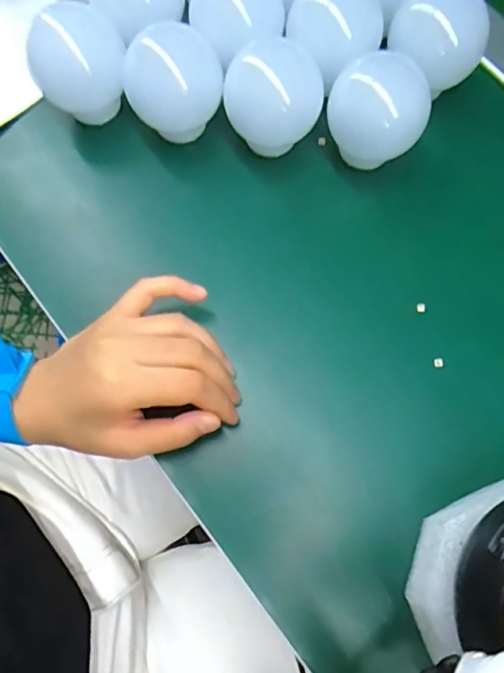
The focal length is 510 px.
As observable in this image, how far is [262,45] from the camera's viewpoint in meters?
0.308

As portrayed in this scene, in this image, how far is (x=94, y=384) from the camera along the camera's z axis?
255mm

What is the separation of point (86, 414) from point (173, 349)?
0.055m

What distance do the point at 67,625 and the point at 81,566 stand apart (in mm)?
57

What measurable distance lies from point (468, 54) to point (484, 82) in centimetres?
2.2

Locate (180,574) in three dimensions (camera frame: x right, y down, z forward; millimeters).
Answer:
(-66, 220, 473)

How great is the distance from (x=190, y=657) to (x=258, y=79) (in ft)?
1.431

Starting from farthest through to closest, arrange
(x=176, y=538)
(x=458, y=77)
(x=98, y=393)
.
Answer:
(x=176, y=538), (x=458, y=77), (x=98, y=393)

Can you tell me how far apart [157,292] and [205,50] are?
154 millimetres

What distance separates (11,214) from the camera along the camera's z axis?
0.340m

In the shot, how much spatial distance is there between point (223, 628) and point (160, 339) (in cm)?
30.1

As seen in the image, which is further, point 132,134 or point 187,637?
point 187,637

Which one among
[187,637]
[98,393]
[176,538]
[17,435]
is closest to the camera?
[98,393]

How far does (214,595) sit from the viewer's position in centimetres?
45.7

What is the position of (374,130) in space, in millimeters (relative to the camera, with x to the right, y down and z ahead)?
(73, -123, 305)

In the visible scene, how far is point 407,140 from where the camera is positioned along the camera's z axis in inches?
12.44

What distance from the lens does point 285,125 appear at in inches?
12.37

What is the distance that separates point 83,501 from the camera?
43.9 centimetres

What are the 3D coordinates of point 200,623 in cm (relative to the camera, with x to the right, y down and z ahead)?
(-4.4, 24.7, 44.1)

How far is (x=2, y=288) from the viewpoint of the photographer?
3.471 ft

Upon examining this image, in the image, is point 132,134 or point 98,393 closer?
point 98,393

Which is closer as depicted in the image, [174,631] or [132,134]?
[132,134]

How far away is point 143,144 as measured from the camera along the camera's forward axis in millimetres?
352
